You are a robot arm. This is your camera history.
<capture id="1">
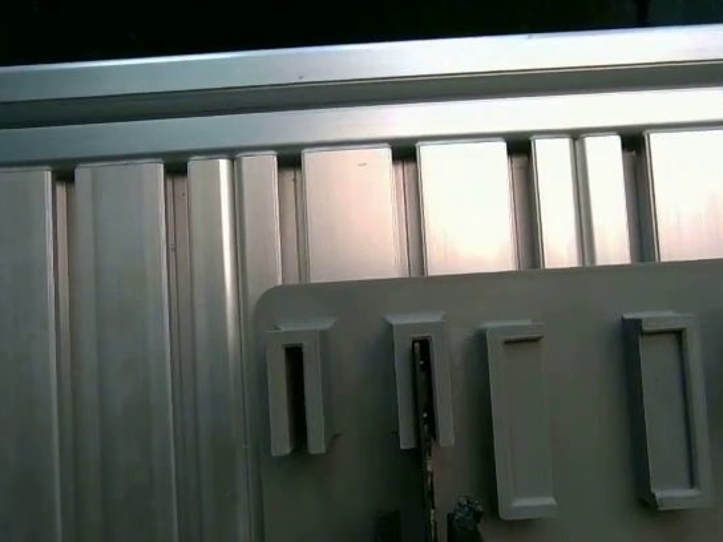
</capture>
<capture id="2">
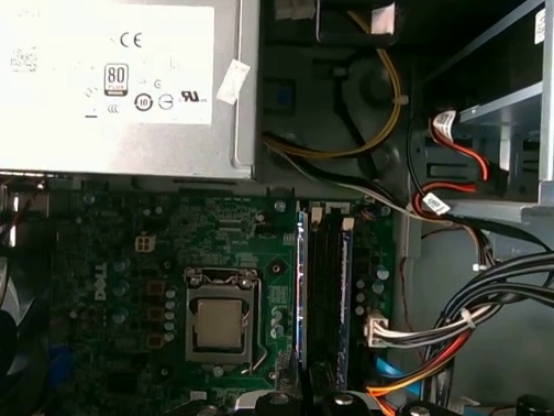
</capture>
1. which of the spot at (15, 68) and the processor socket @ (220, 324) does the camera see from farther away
processor socket @ (220, 324)
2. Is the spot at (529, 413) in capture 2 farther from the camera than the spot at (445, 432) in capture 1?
Yes.
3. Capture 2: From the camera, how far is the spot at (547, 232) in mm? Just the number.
256
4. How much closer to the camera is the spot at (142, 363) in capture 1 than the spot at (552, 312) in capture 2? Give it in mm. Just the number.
153
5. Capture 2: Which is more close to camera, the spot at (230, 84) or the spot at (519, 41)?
spot at (230, 84)
